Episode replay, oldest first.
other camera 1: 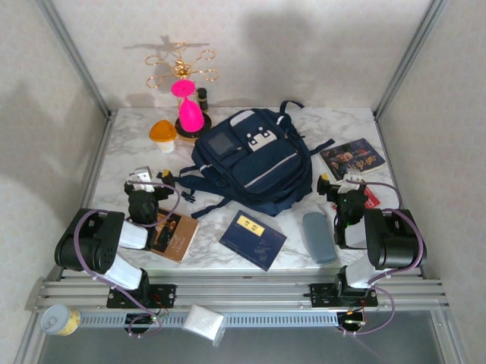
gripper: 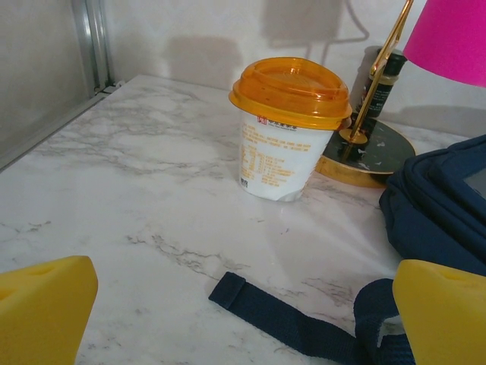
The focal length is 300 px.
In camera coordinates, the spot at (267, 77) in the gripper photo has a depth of 222 millimeters.
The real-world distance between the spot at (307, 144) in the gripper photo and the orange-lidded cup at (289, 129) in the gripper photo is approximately 21 millimeters.
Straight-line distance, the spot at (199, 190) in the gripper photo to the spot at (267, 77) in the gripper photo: 124 millimeters.
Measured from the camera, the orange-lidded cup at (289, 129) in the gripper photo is 228 millimeters away.
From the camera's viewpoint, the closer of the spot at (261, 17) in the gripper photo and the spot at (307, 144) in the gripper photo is the spot at (307, 144) in the gripper photo.
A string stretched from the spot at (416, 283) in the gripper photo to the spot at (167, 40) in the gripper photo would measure 476 millimeters.
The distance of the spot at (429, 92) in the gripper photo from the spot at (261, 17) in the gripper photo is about 274 millimeters.
